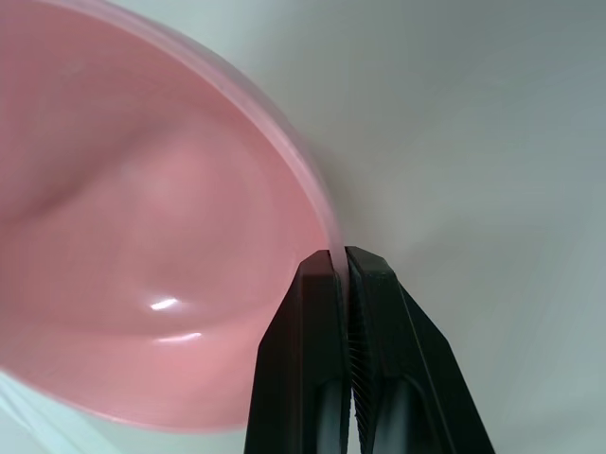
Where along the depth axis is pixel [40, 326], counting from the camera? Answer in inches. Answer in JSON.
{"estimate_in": 5.8}

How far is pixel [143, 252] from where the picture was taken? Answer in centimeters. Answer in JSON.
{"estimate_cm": 14.4}

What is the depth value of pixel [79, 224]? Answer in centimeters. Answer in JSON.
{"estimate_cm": 14.2}

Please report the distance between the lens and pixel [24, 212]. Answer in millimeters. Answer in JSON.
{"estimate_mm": 141}

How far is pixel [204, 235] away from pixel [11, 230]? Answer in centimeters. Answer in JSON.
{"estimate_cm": 7.7}

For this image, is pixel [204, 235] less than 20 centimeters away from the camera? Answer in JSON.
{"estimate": true}

